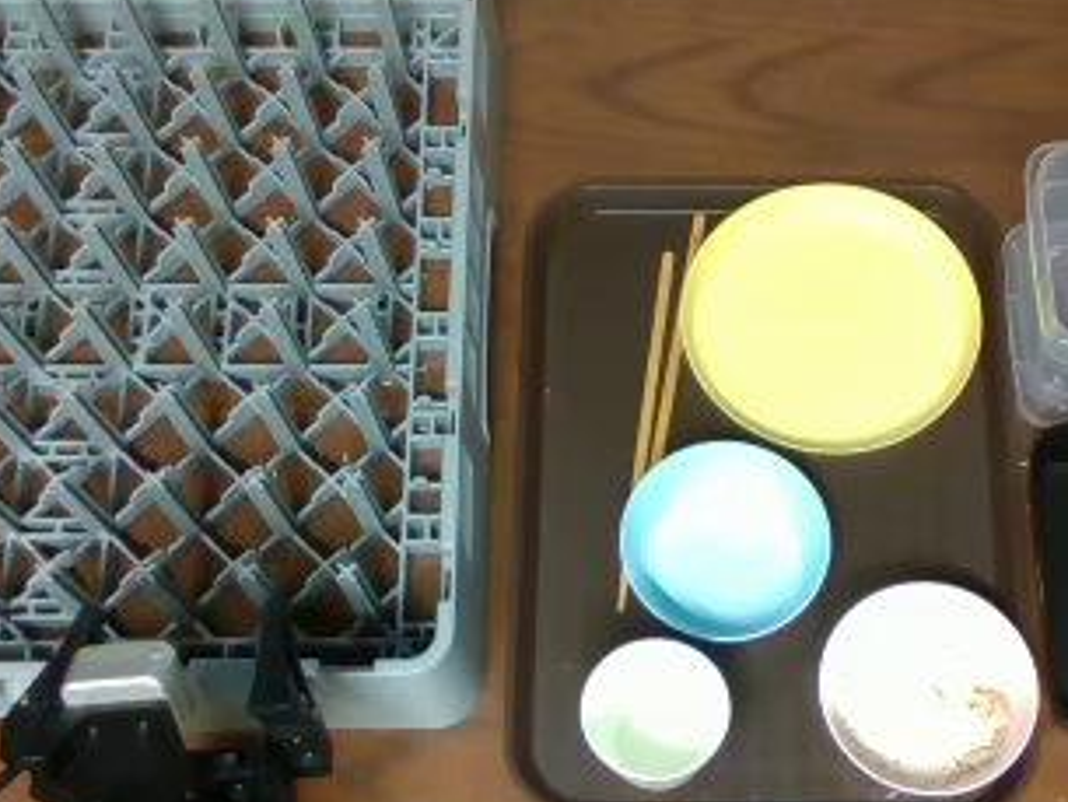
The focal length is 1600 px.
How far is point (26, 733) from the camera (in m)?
0.697
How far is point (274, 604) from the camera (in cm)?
74.5
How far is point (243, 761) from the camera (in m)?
0.689
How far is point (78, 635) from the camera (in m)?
0.736
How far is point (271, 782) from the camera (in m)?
0.700
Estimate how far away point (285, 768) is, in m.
0.747
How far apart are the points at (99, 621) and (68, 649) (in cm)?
3.4
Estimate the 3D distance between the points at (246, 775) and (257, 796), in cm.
3.0
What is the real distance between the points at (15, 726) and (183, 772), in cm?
7.9
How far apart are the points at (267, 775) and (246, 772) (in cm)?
1.1
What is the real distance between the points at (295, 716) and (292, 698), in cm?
0.9
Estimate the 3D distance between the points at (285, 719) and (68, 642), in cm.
11.3
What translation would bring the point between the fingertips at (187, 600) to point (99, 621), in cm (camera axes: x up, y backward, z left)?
-1.0, -0.1, 4.2
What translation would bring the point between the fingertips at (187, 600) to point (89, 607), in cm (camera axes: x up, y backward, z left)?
-0.3, 1.1, 4.3
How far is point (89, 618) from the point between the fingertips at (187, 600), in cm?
4.5
